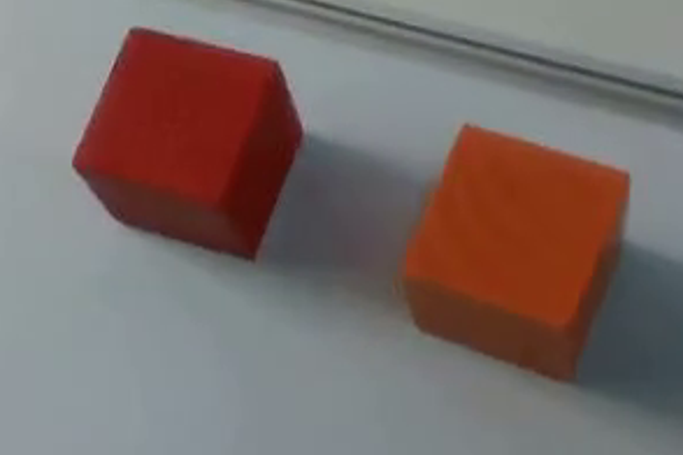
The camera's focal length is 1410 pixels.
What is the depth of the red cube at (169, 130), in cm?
44.9
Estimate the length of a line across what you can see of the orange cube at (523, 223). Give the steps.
Real size ~ 6.2 cm
Opposite edges: (478, 348), (550, 152)
Size in pixels = sqrt((550 - 478)**2 + (348 - 152)**2) = 209 px
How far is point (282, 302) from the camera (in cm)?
44.6
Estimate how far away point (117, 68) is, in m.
0.43
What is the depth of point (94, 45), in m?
0.49
